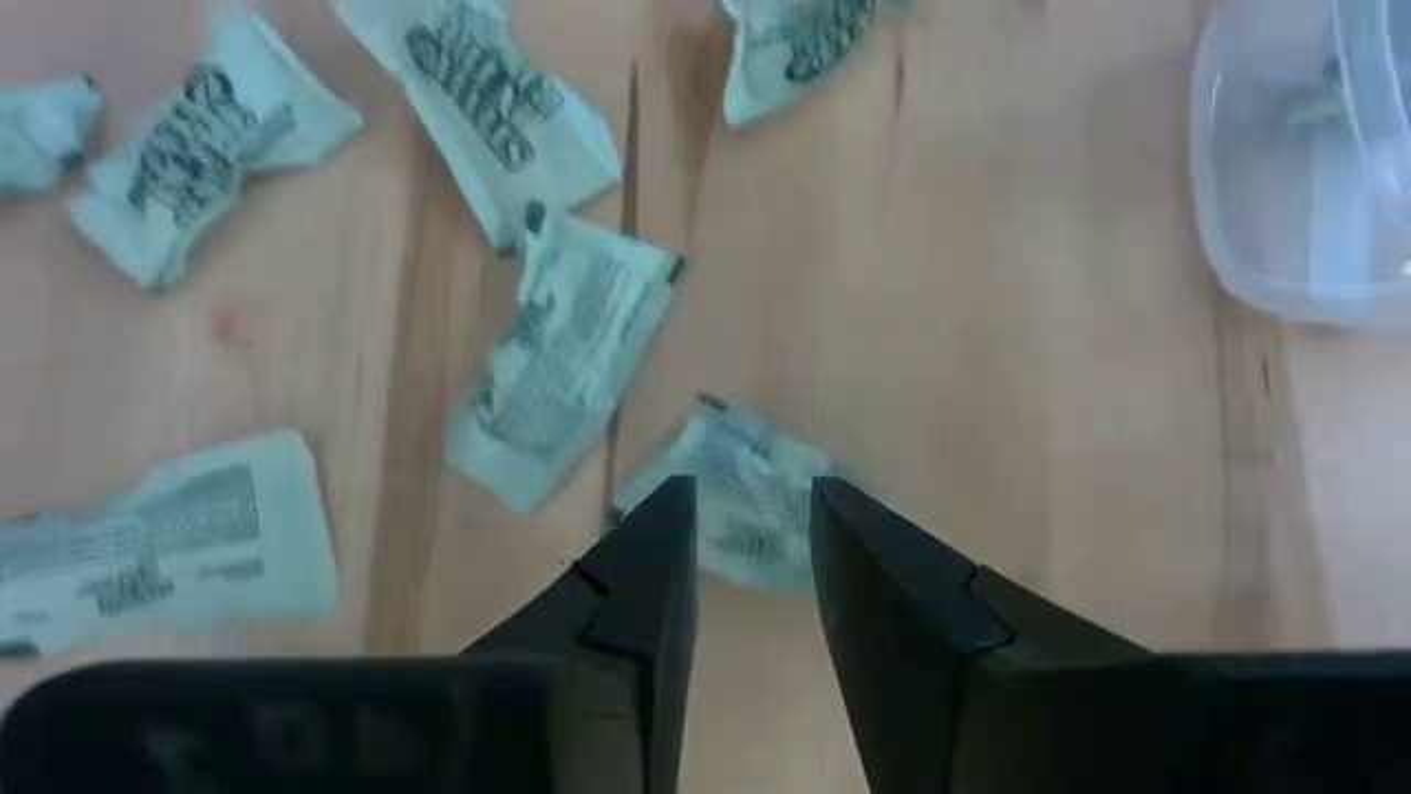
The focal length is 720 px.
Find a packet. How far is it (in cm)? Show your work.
Position in the image: (600, 276)
Edge pixels: (509, 501), (608, 232)
Apparent size = √((608 − 509)² + (501 − 232)²) = 287 px
Actual size ≈ 5.5 cm
Distance from the camera = focal length × actual size / apparent size = 720 × 5.5 / 287 = 13.8 cm
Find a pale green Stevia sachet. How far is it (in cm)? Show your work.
Position in the image: (51, 111)
Edge pixels: (51, 82), (51, 186)
Apparent size = 186 − 82 = 104 px
Actual size ≈ 2.0 cm
Distance from the camera = focal length × actual size / apparent size = 720 × 2.0 / 104 = 13.8 cm
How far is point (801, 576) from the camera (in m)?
0.133
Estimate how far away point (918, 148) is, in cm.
14.8
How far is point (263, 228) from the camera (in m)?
0.144
